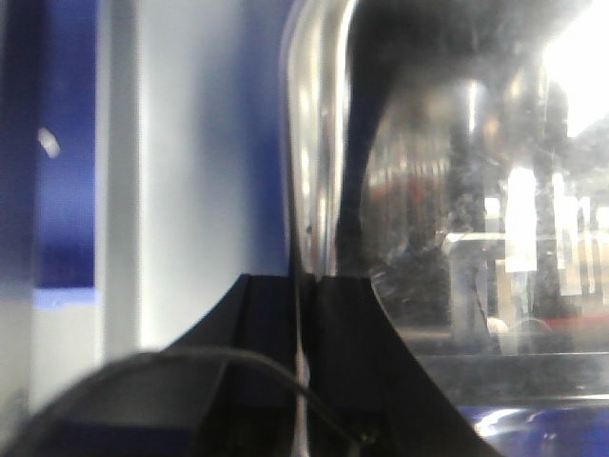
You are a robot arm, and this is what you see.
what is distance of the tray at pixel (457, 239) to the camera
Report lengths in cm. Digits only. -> 16.6
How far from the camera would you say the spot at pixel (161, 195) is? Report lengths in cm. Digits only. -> 17.9
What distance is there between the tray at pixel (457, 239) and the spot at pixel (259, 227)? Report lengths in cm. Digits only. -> 7.3
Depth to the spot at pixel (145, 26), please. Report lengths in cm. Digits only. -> 17.5
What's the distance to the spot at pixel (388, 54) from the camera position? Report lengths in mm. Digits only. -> 154
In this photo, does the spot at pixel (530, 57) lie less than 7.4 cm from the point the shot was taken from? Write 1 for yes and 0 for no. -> 0
